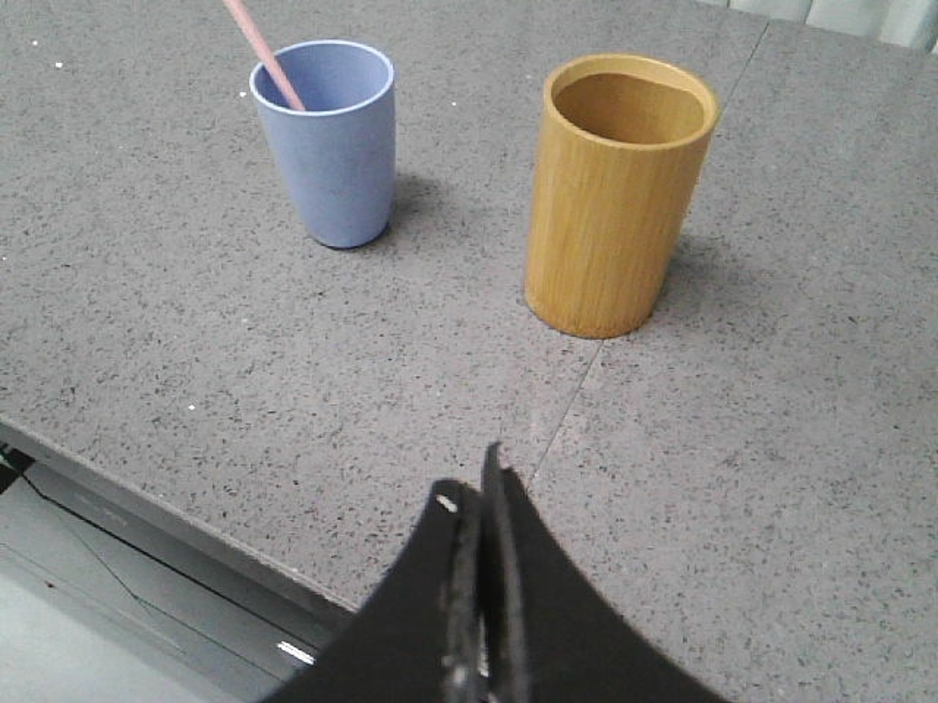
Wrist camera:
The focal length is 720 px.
(1) Assuming grippers parked at each side edge of the image and the closer one picks things up, will the left gripper pick up the bamboo cylinder @ (626, 120)?
[a] yes
[b] no
Solution: b
(2) Turn the photo upside down with a half-turn. Is the bamboo cylinder @ (626, 120) then to the left or right of the blue cup?
[a] right
[b] left
Solution: b
